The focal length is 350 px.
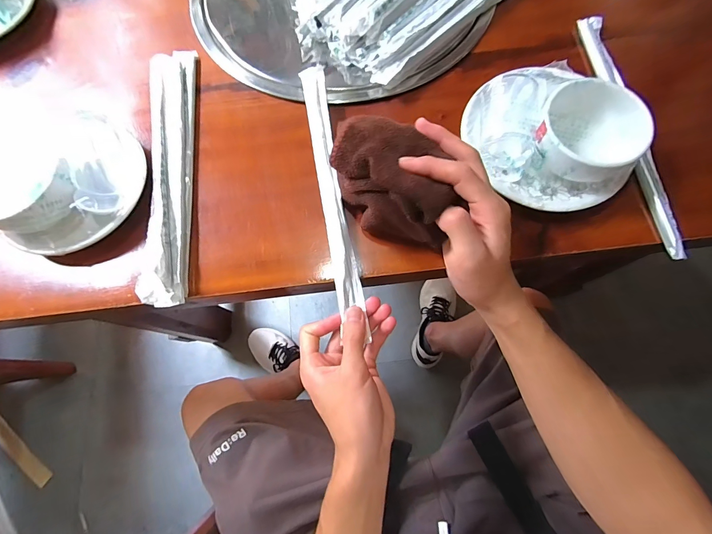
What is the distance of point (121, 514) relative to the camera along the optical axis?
35.85 inches

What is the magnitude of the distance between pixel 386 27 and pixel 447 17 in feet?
0.23

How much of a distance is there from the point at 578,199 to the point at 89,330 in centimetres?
123.3

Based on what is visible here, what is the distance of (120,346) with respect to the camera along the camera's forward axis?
1.01m

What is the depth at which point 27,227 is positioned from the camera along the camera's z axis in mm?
312

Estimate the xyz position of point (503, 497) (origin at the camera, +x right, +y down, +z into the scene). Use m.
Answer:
(0.183, 0.285, 0.432)

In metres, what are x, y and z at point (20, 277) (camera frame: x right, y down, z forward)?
(-0.336, 0.010, 0.350)

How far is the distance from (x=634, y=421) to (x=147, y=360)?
1.12 m

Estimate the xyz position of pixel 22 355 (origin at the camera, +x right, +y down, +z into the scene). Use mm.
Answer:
(-981, 259, 1028)

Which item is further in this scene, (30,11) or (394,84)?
(30,11)

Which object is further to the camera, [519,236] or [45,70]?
[45,70]

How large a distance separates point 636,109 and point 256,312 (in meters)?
0.97

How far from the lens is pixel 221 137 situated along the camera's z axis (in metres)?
0.38

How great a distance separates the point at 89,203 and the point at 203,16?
281 mm

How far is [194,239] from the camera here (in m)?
0.35

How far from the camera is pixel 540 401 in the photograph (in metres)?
0.29

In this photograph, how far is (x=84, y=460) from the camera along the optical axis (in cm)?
95.6

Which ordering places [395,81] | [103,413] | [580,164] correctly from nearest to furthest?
[580,164], [395,81], [103,413]

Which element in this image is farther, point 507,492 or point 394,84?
point 507,492

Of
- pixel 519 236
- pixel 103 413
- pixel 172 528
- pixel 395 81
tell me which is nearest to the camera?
pixel 519 236

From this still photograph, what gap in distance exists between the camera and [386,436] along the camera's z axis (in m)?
0.30

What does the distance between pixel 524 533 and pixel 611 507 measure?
0.18 metres

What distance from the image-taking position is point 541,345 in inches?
10.88
